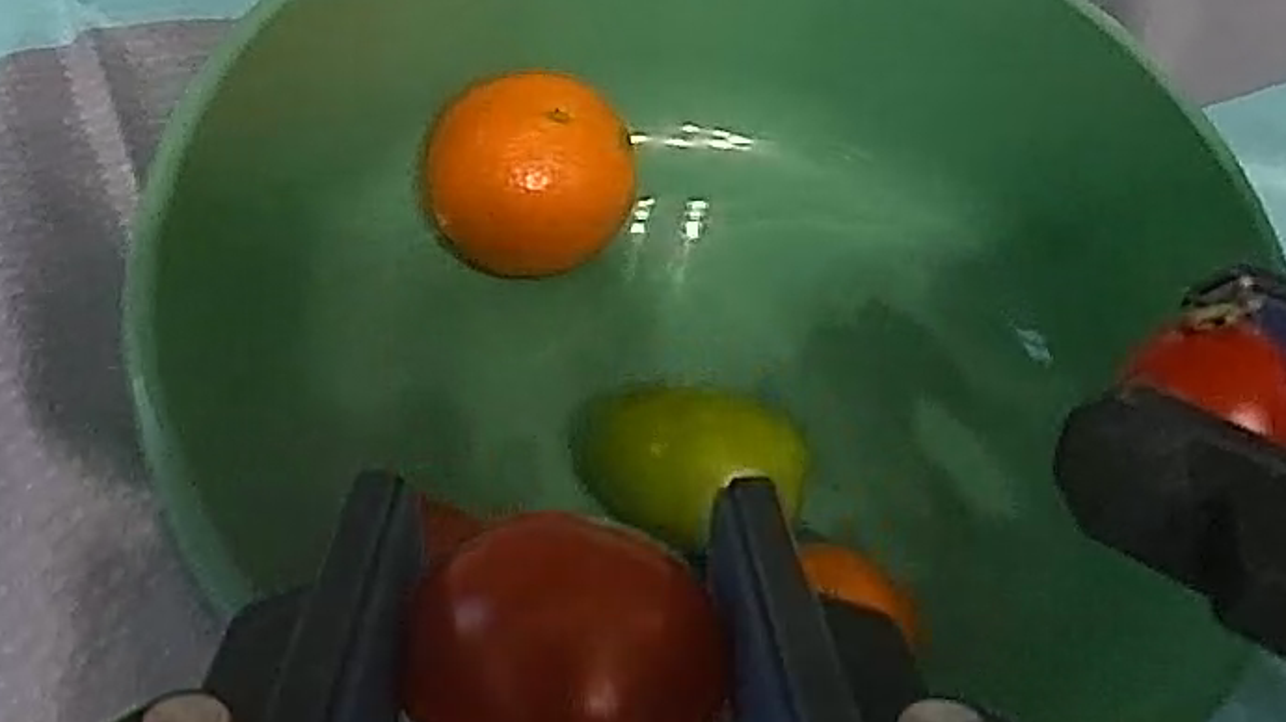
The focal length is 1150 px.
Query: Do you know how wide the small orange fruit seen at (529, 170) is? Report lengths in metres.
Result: Looks like 0.046 m.
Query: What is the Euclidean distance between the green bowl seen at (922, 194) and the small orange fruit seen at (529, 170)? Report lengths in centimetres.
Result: The distance is about 9.8 cm.
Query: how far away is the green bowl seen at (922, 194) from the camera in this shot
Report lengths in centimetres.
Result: 26.8 cm or so.
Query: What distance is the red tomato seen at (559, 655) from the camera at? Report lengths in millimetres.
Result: Somewhere near 95 mm.
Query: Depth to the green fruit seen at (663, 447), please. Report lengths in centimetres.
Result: 20.9 cm, roughly.
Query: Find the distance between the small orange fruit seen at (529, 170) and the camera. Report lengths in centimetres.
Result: Depth: 23.9 cm.
